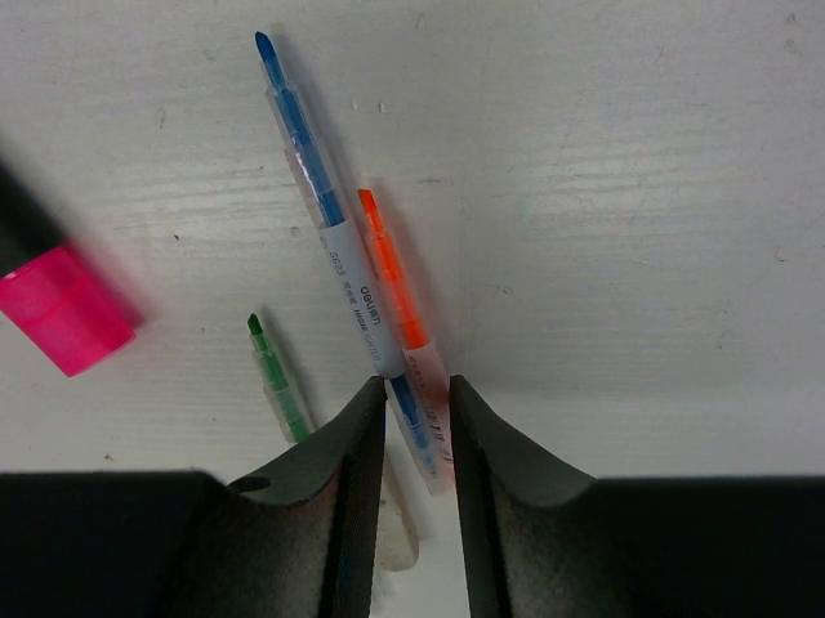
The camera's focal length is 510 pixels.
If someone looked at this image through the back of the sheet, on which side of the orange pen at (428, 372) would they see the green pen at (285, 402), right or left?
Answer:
right
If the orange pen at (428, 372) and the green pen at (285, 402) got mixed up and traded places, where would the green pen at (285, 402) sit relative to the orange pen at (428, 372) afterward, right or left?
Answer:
right
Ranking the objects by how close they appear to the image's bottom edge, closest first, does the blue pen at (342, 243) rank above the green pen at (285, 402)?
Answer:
no
